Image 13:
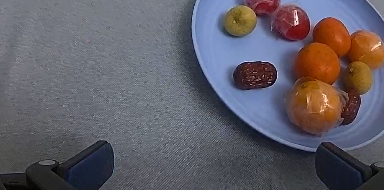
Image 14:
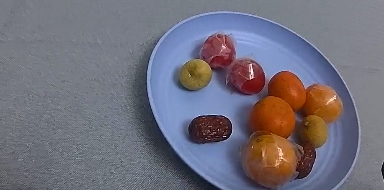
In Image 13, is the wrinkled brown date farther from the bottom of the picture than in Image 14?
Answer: yes
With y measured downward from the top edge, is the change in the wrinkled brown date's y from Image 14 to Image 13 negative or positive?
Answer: negative
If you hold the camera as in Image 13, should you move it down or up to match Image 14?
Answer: up
